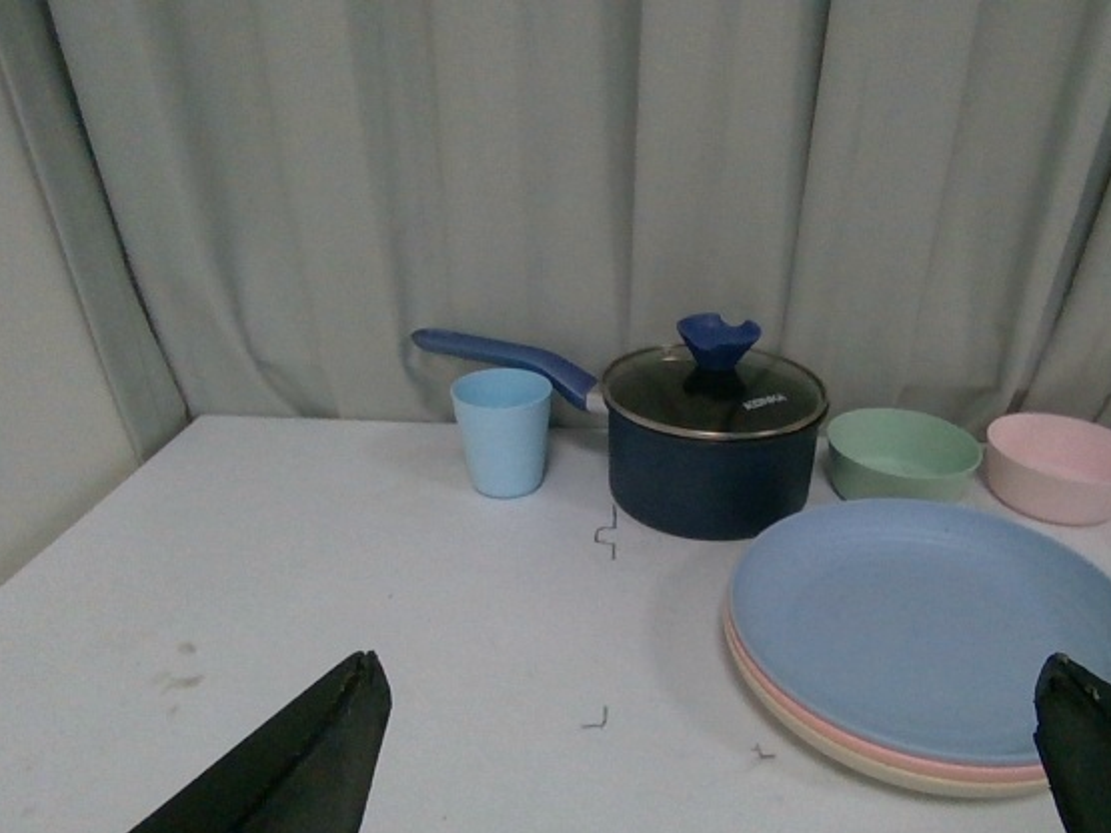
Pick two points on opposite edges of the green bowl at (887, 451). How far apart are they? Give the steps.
True size: about 11.8 cm
Edges: (829, 452), (981, 456)
Size in the image = sqrt((981 - 829)^2 + (456 - 452)^2) = 152 px
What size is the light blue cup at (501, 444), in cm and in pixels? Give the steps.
True size: about 10.2 cm
Edges: (501, 369), (501, 497)
Size in the image = 497 - 369 = 128 px
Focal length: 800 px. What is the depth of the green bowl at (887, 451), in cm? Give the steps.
Depth = focal length * true size / size in the image = 800 * 11.8 / 152 = 62.1 cm
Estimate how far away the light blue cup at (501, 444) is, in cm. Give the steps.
Depth = focal length * true size / size in the image = 800 * 10.2 / 128 = 63.7 cm
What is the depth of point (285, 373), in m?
0.709
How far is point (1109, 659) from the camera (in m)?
0.434
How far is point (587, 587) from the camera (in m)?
0.534
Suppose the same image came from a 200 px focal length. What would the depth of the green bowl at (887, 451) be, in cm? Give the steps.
Depth = focal length * true size / size in the image = 200 * 11.8 / 152 = 15.5 cm
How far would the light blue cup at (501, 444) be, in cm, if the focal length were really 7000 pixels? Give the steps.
Depth = focal length * true size / size in the image = 7000 * 10.2 / 128 = 557.8 cm
